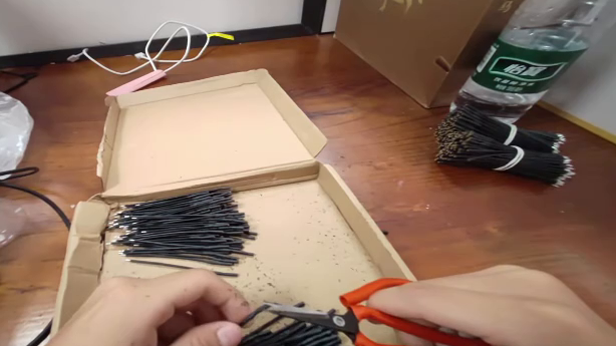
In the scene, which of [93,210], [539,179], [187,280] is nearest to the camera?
[187,280]

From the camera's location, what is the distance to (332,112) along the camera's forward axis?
1.386ft

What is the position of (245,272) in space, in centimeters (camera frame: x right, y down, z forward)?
(-4.8, 9.9, 25.0)

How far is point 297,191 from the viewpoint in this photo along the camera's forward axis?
1.026ft

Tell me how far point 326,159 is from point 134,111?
253mm

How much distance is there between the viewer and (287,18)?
1.918ft

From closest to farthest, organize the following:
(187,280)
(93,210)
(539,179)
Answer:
(187,280), (93,210), (539,179)

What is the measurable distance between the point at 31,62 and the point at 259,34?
447 mm

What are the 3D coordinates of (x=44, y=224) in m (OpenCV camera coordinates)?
(-0.241, 0.068, 0.254)

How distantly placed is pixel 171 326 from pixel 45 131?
0.363m

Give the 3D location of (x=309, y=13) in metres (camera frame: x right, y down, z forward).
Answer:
(0.004, -0.384, 0.580)

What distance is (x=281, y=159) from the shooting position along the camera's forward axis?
31.3 centimetres

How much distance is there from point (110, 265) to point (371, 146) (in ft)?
0.972

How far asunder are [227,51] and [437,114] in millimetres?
361

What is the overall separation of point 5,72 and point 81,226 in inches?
20.64

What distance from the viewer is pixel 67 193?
0.922ft

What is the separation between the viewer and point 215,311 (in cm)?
18.0

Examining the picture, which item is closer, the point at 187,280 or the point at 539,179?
the point at 187,280

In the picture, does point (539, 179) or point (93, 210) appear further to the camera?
point (539, 179)

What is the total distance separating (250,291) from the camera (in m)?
0.241

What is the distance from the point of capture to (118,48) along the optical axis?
51.2cm

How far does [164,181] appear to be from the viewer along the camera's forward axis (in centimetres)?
27.9

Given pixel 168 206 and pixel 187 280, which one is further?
pixel 168 206
